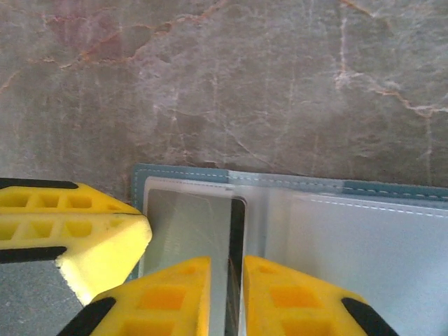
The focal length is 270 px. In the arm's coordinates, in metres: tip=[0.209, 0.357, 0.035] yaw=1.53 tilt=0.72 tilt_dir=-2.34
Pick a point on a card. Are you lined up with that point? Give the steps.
Card: at (237, 231)
Going straight down, the gripper lands at: (250, 255)
Offset right in the image ≈ -0.006 m
Offset up in the image ≈ 0.009 m
Image right, in the arm's axes = (cos(yaw), sin(yaw)) = (cos(1.53), sin(1.53)) = (0.041, 0.999)
Image up, in the arm's axes = (-sin(yaw), cos(yaw)) = (-0.999, 0.041)
Move = offset right × image right + offset up × image up = -0.006 × (0.041, 0.999) + 0.009 × (-0.999, 0.041) = (-0.009, -0.006) m
New position = tip + move = (0.209, 0.357) + (-0.009, -0.006) = (0.200, 0.351) m
Length of the move = √((-0.009)² + (-0.006)²) = 0.011 m
Lined up (within 0.02 m)? 0.011 < 0.02, so yes
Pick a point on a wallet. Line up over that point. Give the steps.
Wallet: at (364, 231)
Going straight down, the gripper lands at: (250, 255)
Offset right in the image ≈ 0.040 m
Offset up in the image ≈ 0.014 m
Image right, in the arm's axes = (cos(yaw), sin(yaw)) = (cos(1.53), sin(1.53)) = (0.041, 0.999)
Image up, in the arm's axes = (-sin(yaw), cos(yaw)) = (-0.999, 0.041)
Move = offset right × image right + offset up × image up = 0.040 × (0.041, 0.999) + 0.014 × (-0.999, 0.041) = (-0.012, 0.041) m
New position = tip + move = (0.209, 0.357) + (-0.012, 0.041) = (0.197, 0.398) m
Length of the move = √((-0.012)² + 0.041²) = 0.043 m
Lined up to begin with (within 0.02 m)? 0.043 ≥ 0.02, so no
